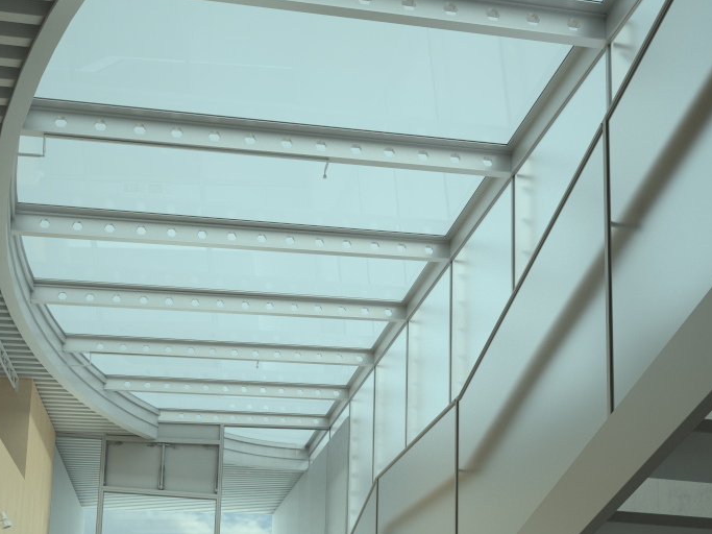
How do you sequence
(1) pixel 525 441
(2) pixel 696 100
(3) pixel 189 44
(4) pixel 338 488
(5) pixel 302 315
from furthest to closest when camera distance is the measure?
(4) pixel 338 488 → (5) pixel 302 315 → (3) pixel 189 44 → (1) pixel 525 441 → (2) pixel 696 100

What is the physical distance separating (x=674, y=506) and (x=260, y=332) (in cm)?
817

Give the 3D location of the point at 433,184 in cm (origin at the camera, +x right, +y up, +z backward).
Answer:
(73, 73, -918)

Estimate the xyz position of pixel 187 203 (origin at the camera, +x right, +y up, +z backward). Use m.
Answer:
(-1.64, 0.56, -9.32)

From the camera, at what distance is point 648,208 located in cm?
274

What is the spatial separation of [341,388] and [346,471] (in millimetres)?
1396

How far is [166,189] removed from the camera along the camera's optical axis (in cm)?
907

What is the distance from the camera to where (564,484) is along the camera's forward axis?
2.87 meters

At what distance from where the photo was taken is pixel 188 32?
721cm

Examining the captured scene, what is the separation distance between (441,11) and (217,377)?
27.4 feet

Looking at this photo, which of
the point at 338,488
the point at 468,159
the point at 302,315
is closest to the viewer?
the point at 468,159

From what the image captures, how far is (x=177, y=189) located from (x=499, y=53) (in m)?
3.24

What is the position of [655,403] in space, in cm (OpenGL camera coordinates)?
(81, -35, -243)

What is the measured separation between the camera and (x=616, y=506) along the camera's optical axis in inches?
102

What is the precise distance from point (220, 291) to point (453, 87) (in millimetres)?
4380

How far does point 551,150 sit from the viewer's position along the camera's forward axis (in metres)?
7.84

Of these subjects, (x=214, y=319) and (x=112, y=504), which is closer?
(x=214, y=319)

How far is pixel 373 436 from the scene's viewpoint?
1267cm

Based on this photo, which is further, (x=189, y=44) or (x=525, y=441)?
(x=189, y=44)

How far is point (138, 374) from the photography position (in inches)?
548

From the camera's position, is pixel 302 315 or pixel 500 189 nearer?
pixel 500 189

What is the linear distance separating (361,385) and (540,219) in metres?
6.62

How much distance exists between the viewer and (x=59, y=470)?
48.5ft
